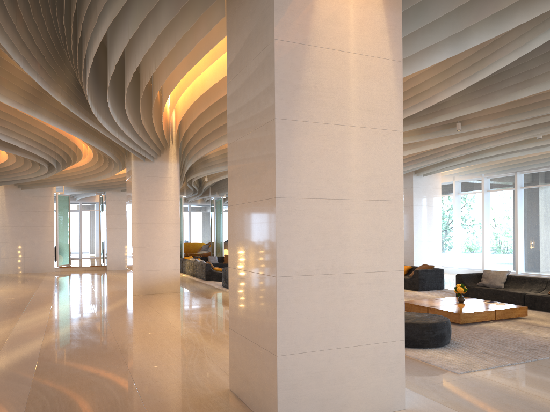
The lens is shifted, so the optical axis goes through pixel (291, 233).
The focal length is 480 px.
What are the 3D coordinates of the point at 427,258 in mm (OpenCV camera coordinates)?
(4748, 885, 16592)

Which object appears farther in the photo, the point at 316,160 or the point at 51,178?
the point at 51,178

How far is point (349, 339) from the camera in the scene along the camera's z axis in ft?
13.2

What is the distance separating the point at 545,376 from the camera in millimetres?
5201

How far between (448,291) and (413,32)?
28.4ft

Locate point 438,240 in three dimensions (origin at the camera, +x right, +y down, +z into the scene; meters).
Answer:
(5.16, 0.25, 16.78)

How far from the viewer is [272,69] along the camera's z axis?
12.4ft

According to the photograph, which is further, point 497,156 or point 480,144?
point 497,156

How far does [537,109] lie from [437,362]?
4749 mm

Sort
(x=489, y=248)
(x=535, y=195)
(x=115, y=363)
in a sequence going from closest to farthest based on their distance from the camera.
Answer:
(x=115, y=363) < (x=535, y=195) < (x=489, y=248)

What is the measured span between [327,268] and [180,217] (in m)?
20.1

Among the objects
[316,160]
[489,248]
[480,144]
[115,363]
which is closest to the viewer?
[316,160]

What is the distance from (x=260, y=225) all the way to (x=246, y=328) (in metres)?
1.02

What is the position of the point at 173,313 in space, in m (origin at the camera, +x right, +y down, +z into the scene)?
(-2.39, 1.61, 9.61)

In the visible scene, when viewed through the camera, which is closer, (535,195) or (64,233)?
(535,195)

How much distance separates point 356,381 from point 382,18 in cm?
317

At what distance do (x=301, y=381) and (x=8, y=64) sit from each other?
5910mm

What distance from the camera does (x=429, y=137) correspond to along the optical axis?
31.5ft

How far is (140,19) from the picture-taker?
446 centimetres

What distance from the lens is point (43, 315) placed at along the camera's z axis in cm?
948

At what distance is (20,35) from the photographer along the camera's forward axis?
4937 millimetres

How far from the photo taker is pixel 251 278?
14.0ft

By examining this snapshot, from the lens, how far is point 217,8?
5.05 metres
